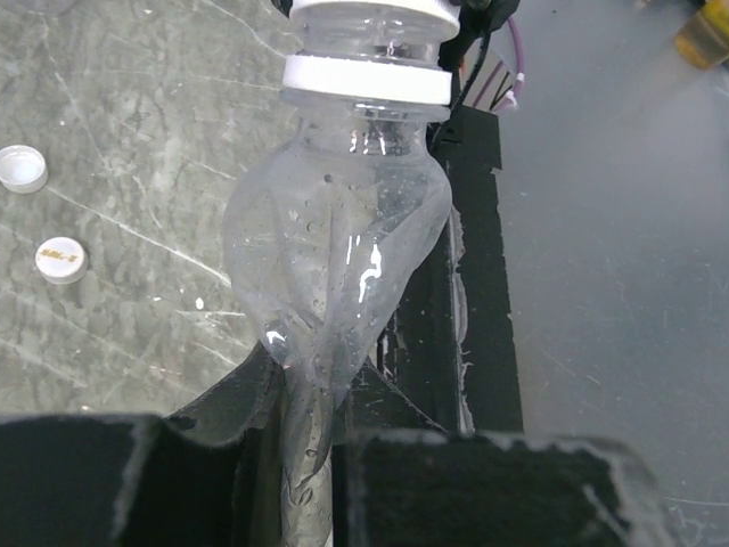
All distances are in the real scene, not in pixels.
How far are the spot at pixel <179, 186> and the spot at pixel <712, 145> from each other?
24.9 in.
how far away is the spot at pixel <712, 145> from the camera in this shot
24.6 in.
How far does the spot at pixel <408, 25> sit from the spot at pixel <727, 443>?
21.1 in.
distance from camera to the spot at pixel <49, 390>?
11.5 in.
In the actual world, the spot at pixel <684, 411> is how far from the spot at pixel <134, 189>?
19.9 in.
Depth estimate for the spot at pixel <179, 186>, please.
14.5 in.
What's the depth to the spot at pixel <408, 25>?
3.1 in.
